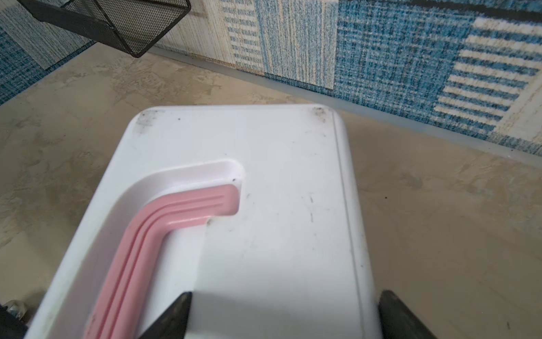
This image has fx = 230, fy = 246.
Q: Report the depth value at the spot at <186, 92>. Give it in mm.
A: 412
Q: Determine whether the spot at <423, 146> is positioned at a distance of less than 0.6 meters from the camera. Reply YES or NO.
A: YES.
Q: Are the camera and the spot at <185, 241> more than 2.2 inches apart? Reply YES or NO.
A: YES.
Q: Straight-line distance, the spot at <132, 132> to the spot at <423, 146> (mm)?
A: 288
